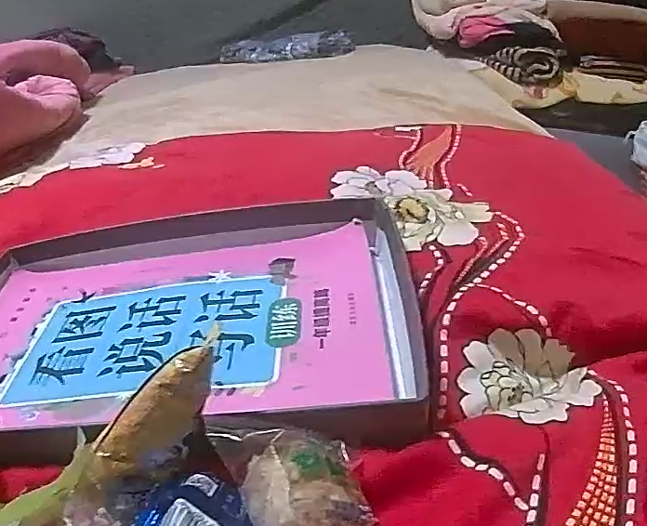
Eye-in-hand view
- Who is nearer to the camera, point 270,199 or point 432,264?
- point 432,264
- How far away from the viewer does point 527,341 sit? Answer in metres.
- around 0.298 m
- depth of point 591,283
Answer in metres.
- around 0.320 m
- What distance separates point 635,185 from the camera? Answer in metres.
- around 1.426 m
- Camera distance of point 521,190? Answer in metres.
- around 0.498 m
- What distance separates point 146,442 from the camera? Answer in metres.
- around 0.194 m
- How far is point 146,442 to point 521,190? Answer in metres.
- around 0.412 m
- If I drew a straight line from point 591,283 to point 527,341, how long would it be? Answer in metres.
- around 0.064 m
